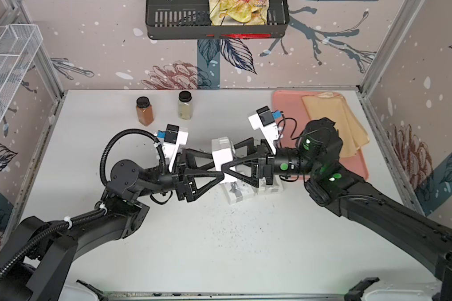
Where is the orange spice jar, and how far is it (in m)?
(146, 114), 1.095 m
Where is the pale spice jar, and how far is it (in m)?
(185, 104), 1.087 m
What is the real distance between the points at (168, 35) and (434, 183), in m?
0.871
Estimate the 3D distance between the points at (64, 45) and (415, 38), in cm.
115.0
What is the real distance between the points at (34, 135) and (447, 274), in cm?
116.6
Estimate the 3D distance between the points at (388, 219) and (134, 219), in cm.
45.6
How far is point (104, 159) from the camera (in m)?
0.592
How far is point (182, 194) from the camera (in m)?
0.652
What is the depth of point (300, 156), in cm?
64.5
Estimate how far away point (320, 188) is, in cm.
60.8
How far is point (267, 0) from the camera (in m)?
0.888
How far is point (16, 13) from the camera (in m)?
0.963
